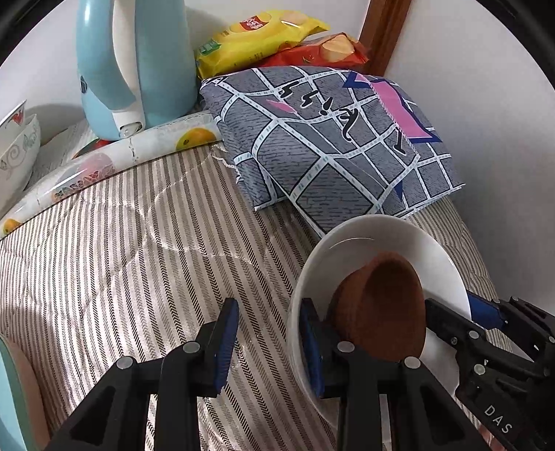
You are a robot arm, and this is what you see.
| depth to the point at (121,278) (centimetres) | 13.3 |
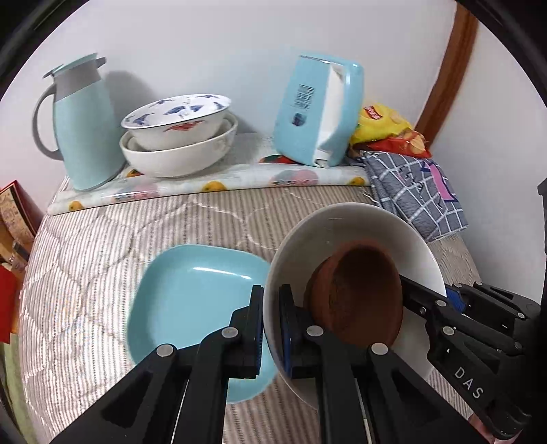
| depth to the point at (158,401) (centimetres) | 4.1 |
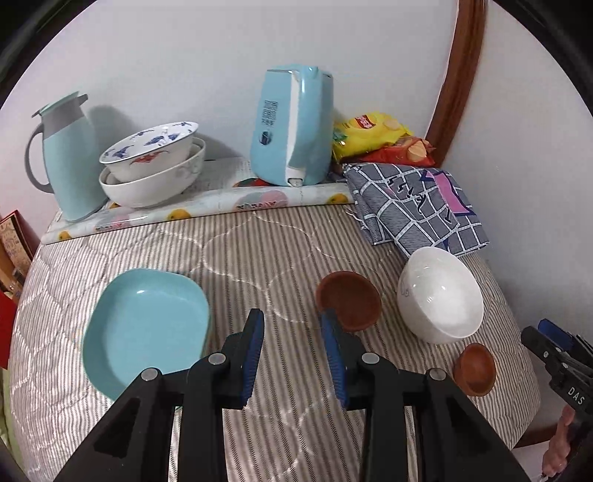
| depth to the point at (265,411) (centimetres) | 17.6 |
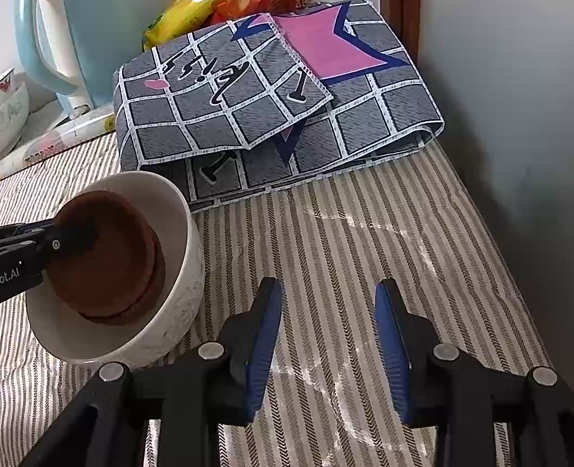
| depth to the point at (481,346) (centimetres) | 15.8 |
